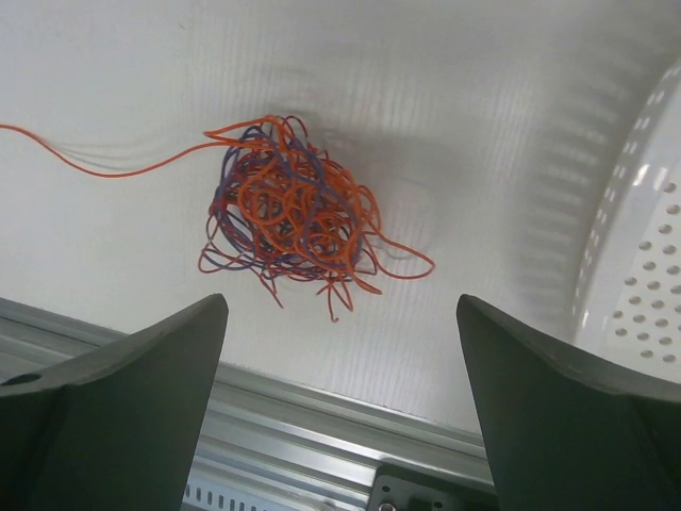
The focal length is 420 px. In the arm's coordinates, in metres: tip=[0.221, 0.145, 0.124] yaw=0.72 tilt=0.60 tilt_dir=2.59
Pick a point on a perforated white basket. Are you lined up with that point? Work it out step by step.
Perforated white basket: at (649, 325)
Where the gripper would land, going straight down: (378, 233)
Offset right in the image: about 0.158 m
Offset up in the image: about -0.047 m
Image right, in the arm's axes = (cos(yaw), sin(yaw)) = (cos(0.72), sin(0.72)) = (0.752, 0.659)
Image up, in the arm's axes = (-sin(yaw), cos(yaw)) = (-0.659, 0.752)
Move = offset right * image right + offset up * image up = 0.158 * (0.752, 0.659) + (-0.047) * (-0.659, 0.752) = (0.150, 0.069) m
Target = tip + move = (0.221, 0.145) + (0.150, 0.069) = (0.371, 0.214) m
Distance to move = sqrt(0.150^2 + 0.069^2) = 0.165 m
Lined up (within 0.02 m)? 0.165 >= 0.02, so no
